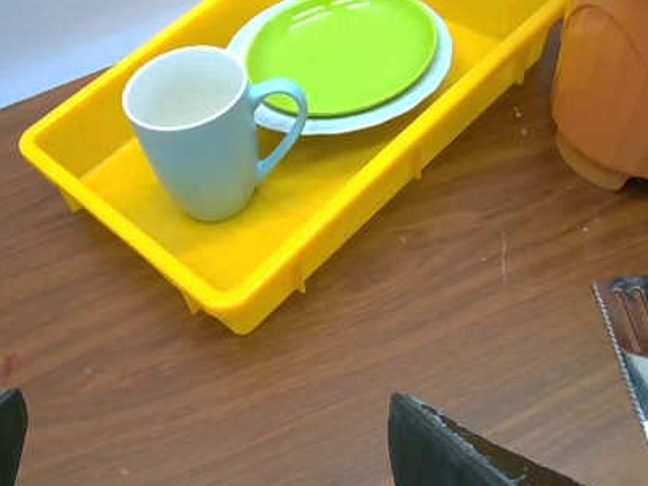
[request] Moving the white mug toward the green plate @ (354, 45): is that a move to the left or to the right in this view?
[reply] right
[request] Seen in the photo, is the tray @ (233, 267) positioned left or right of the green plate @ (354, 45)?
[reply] left
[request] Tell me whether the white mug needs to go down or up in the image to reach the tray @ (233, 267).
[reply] down
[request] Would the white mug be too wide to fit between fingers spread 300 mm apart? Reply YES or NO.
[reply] NO
